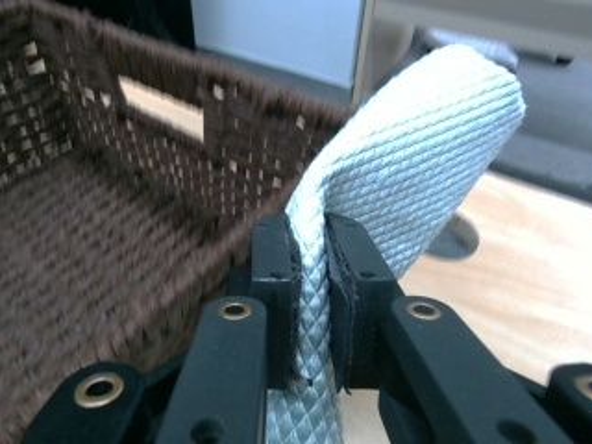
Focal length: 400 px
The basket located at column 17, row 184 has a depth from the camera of 28.7 centimetres.
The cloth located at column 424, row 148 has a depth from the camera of 11.2 centimetres.
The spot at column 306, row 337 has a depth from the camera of 8.5 centimetres.
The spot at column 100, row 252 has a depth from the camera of 24.6 centimetres.
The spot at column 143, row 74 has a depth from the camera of 23.9 centimetres.
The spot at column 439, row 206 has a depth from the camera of 13.0 centimetres.
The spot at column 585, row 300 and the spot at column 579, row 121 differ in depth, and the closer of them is the spot at column 585, row 300.
